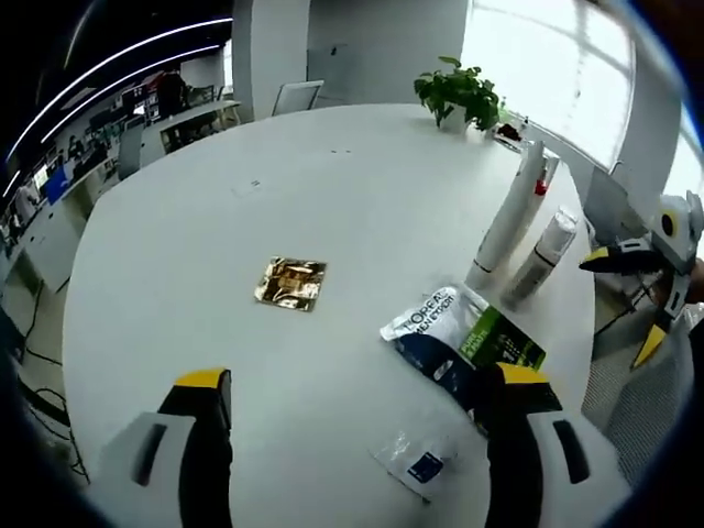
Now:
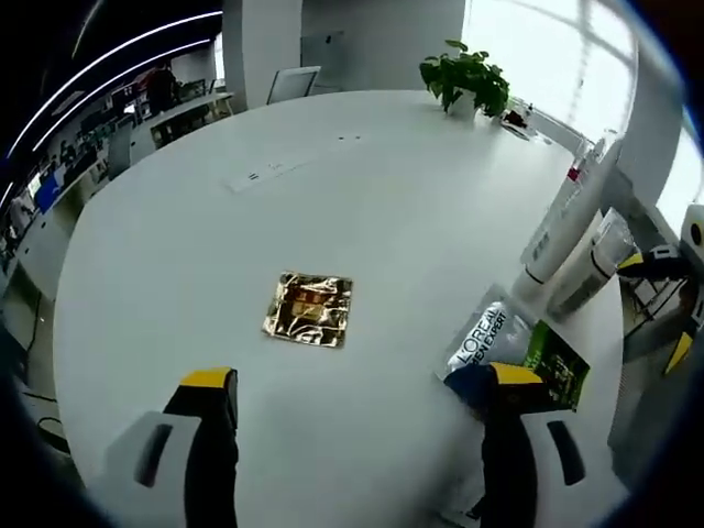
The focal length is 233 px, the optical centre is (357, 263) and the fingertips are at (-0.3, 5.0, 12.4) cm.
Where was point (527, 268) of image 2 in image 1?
[475, 259]
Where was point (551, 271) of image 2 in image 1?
[496, 260]
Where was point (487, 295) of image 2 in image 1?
[439, 282]
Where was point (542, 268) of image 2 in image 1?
[488, 259]
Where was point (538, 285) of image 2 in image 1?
[486, 274]
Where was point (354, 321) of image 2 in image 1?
[324, 293]
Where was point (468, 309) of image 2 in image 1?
[419, 291]
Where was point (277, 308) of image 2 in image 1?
[266, 281]
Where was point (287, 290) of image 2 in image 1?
[275, 269]
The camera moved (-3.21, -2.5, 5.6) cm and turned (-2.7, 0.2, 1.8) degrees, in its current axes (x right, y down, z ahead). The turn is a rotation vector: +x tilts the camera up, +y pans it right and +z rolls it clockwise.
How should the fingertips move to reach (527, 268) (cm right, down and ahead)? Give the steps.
Match in image 1: (475, 259)
Lens distortion: too large to triangulate
Depth ≈ 17.8 cm
Right of the camera ≈ 16.1 cm
Down from the camera ≈ 0.5 cm
Offset = (right, down, depth) − fingertips = (16.1, 0.5, 17.8) − (-0.3, 5.0, 12.4) = (16.4, -4.5, 5.4) cm
Would the fingertips close on that exact spot? no
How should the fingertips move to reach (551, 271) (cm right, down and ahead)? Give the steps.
Match in image 1: (496, 260)
Lens distortion: too large to triangulate
Depth ≈ 15.7 cm
Right of the camera ≈ 17.7 cm
Down from the camera ≈ 0.7 cm
Offset = (right, down, depth) − fingertips = (17.7, 0.7, 15.7) − (-0.3, 5.0, 12.4) = (18.0, -4.3, 3.3) cm
Would the fingertips close on that exact spot? no
